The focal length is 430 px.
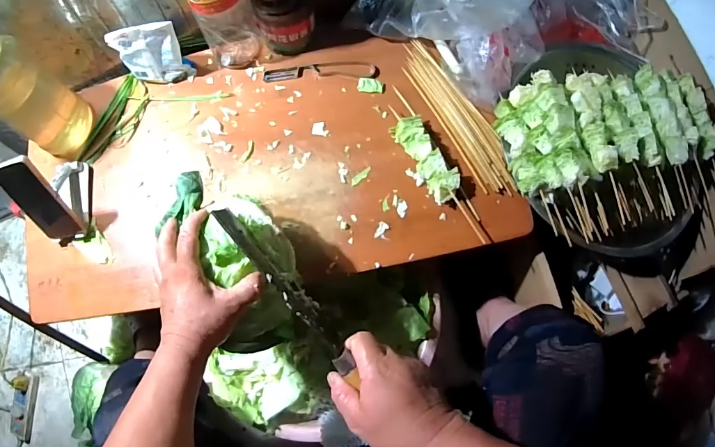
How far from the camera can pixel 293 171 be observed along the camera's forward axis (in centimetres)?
58.0

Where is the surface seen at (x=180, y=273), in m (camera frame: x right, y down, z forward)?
(-0.170, 0.049, 0.389)

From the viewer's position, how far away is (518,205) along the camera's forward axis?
1.897 feet

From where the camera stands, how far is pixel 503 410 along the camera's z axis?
14.84 inches

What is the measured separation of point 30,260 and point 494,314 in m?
0.80

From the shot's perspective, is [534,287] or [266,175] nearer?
[266,175]

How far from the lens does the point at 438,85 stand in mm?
606

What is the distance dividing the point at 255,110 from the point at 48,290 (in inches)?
17.21

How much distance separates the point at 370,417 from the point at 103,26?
2.095ft

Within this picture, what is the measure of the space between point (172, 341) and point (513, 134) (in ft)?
1.61

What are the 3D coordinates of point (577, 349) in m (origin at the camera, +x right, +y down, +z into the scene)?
(0.207, 0.116, 0.349)

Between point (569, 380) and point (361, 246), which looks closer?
point (569, 380)

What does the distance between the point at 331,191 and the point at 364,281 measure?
17.4 cm

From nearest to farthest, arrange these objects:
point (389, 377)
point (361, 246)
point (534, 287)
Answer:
point (389, 377) → point (361, 246) → point (534, 287)

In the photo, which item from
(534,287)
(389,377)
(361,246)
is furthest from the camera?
(534,287)

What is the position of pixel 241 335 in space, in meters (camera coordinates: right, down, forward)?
(-0.128, 0.127, 0.459)

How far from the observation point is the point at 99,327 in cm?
80.6

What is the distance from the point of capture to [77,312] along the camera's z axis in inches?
21.24

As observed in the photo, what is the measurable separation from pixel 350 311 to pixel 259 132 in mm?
305

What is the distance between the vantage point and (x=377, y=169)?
587 mm

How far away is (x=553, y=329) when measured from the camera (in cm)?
39.7

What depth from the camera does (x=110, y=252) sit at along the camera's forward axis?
0.56 m
